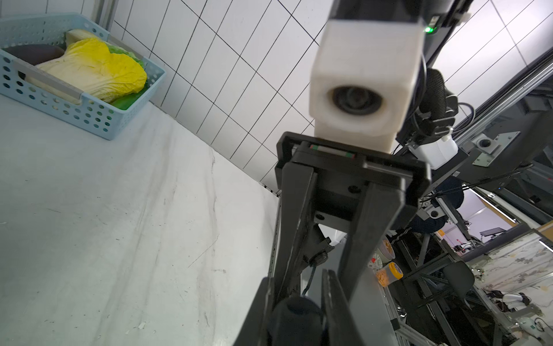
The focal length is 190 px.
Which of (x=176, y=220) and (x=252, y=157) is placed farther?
(x=252, y=157)

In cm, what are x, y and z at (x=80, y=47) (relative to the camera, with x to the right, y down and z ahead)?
(-42.4, -24.3, 40.0)

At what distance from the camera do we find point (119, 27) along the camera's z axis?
563mm

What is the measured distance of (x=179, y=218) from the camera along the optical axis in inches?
15.70

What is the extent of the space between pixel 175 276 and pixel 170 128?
392mm

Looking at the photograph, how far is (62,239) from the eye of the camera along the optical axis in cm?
26.5

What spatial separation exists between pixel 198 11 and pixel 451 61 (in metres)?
0.740

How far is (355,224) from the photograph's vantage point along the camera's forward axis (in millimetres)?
111

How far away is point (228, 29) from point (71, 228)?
55.6 centimetres

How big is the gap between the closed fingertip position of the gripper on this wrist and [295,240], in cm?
2.3

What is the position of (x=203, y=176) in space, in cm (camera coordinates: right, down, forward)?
(-22.3, 0.7, 52.3)

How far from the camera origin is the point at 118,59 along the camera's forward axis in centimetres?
43.6

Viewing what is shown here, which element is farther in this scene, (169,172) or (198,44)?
(198,44)

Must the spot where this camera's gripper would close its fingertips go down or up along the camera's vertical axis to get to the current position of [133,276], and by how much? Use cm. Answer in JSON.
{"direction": "down", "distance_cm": 9.4}

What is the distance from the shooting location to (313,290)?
0.524m

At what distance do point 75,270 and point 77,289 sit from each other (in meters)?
0.023

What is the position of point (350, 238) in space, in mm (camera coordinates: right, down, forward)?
(36, 34, 110)

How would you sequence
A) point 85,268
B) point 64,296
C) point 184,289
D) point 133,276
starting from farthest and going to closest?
point 184,289 > point 133,276 > point 85,268 > point 64,296

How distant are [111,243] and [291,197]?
33.9 cm

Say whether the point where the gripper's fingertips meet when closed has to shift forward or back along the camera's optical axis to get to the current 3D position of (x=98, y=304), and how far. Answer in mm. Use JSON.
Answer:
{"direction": "forward", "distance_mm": 154}

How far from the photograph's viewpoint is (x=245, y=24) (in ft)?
1.800

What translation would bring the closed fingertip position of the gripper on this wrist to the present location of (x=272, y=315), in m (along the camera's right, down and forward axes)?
(-0.005, -0.003, -0.026)

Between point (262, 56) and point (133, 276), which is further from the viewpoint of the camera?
point (262, 56)

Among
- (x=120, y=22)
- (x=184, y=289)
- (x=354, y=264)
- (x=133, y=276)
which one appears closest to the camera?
(x=354, y=264)

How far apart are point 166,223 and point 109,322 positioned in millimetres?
156

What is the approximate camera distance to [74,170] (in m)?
0.326

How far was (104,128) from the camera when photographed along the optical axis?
38.3cm
